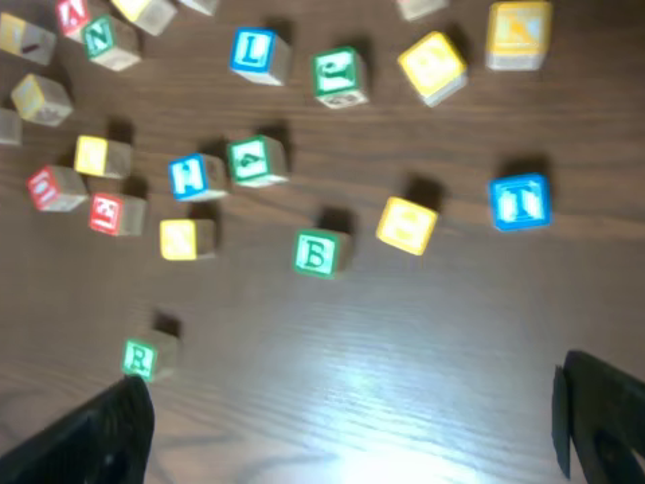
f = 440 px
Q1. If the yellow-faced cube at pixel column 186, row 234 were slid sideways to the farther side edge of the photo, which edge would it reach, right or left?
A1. right

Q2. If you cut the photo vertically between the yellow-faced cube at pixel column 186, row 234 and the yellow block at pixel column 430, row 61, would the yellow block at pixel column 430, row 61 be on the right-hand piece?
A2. yes

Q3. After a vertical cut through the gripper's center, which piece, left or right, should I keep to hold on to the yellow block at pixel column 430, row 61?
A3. right

